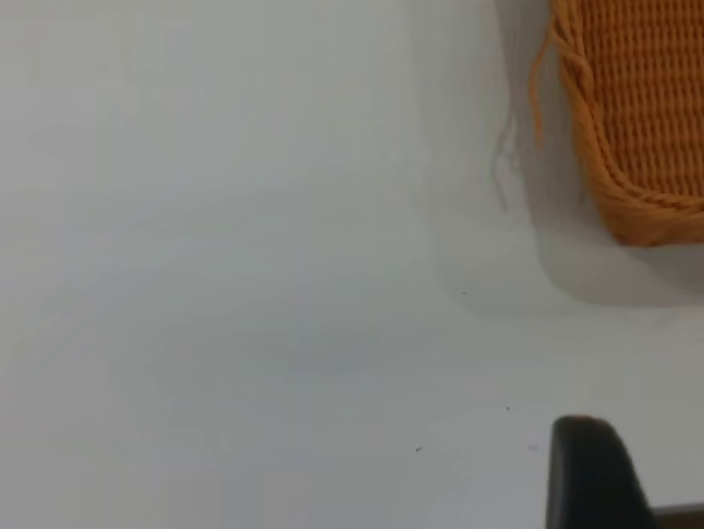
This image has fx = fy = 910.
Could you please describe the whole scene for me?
A smooth whitish surface fills most of the view, with a few tiny dark specks on it. Part of an orange-brown woven basket sits in the upper right corner, casting soft shadows and trailing a loose strand. A blurry black shape, probably part of the gripper, comes in from the bottom edge near the right.
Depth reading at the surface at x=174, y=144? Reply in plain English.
Its depth is about 56.8 cm.
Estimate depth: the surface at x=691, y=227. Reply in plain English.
I'd say 46.5 cm.
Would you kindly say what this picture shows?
It shows a mostly bare, pale surface with part of an orange-brown woven basket at the upper right and a dark object at the lower right.
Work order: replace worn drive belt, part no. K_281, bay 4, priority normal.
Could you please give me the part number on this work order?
It's K_281.
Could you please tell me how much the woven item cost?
I'm sorry, but its price can't be told from a photo.
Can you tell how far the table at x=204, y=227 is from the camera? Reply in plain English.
Approximately 54.1 cm.
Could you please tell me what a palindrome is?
A palindrome is a word or phrase that reads the same forwards and backwards, such as "level".
